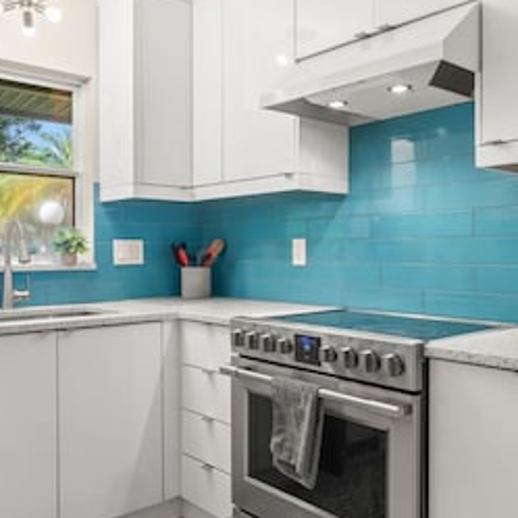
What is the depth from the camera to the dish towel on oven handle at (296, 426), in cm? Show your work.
Opposite edges: (298, 379), (296, 483)
Real size parallel to the image plane ~ 35.4 cm
Size in pixels = sqrt((298 - 296)**2 + (483 - 379)**2) = 104 px
Focal length ~ 600 px
Distance from the camera = focal length * real size / size in pixels = 600 * 35.4 / 104 = 204.2 cm
